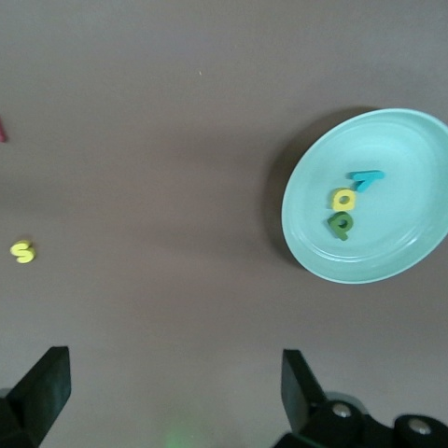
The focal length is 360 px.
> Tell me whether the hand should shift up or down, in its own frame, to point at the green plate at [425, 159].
up
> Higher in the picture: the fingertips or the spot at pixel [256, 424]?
the fingertips
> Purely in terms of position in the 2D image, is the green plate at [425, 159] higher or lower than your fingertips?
higher
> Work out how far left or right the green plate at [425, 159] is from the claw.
right 9.8in
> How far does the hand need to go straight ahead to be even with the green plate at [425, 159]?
~9.0in
